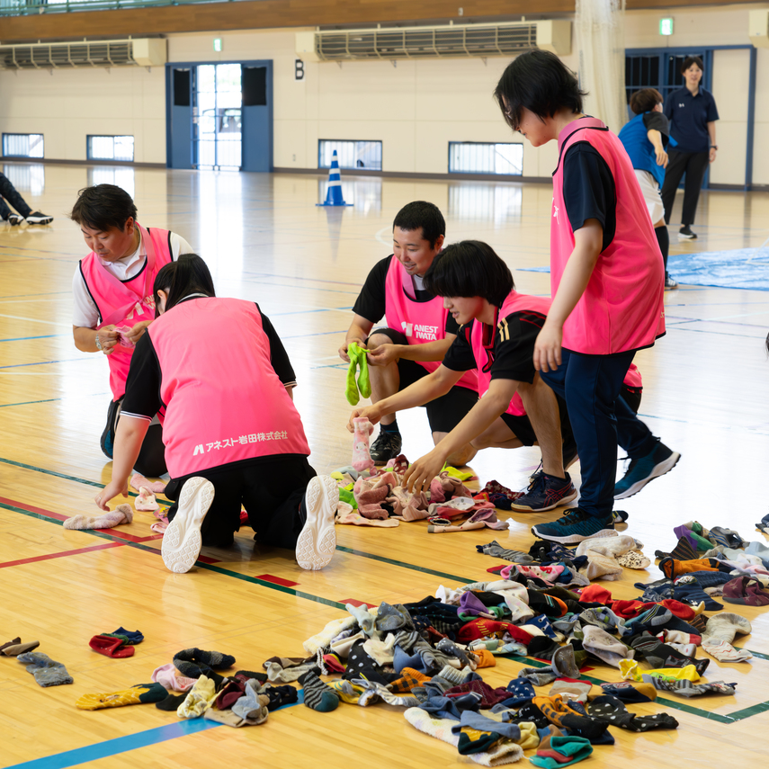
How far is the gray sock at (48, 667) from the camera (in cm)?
270.9
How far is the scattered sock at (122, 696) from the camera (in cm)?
257.4
